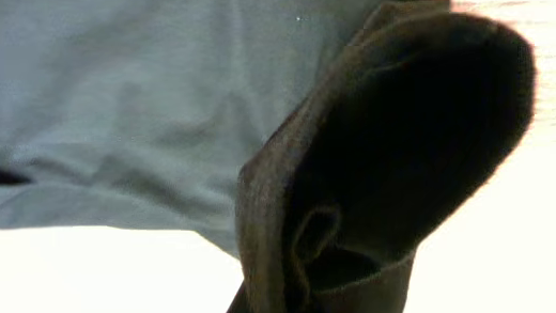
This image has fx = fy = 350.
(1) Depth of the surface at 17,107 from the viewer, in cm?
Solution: 22.7 cm.
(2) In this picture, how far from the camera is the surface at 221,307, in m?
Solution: 0.307 m.
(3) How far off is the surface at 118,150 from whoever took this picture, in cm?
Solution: 22.4 cm.
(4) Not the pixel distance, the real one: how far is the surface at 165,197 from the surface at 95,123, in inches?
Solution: 2.5 in.
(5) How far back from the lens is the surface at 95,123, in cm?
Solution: 21.9 cm.
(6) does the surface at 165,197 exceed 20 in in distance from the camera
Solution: No.
